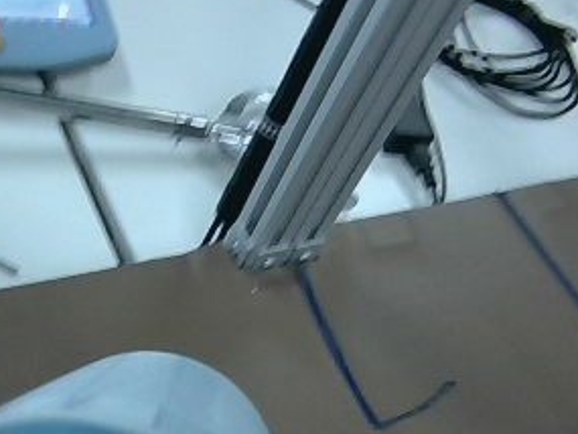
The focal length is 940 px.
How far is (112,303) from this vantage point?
603 mm

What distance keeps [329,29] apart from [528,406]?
318mm

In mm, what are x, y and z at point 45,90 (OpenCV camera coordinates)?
(-210, -109, 812)

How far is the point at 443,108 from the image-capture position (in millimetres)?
1010

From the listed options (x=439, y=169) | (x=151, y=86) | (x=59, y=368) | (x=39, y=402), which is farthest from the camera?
(x=439, y=169)

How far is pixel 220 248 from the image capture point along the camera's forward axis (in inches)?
26.00

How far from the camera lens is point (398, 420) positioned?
2.063 ft

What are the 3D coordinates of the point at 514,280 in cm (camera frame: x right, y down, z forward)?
(17.9, 5.1, 76.0)

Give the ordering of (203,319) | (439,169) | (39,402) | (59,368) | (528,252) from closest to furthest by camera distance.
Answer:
(39,402), (59,368), (203,319), (528,252), (439,169)

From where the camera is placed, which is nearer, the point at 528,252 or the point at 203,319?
the point at 203,319

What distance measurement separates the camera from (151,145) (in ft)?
2.677

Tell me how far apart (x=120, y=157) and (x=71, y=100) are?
62mm

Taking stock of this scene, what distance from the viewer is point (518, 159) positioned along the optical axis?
1000 millimetres

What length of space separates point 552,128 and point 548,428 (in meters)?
0.470

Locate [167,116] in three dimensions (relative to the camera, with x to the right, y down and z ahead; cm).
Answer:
(-10.4, -8.5, 80.3)

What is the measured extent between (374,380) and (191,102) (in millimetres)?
350

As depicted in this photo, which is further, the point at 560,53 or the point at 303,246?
the point at 560,53

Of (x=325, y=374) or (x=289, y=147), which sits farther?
(x=325, y=374)

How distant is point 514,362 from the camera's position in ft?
2.308

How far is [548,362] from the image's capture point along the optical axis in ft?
2.353

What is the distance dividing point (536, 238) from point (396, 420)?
0.254 metres

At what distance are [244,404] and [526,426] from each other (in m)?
0.510

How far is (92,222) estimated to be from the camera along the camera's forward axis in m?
0.736
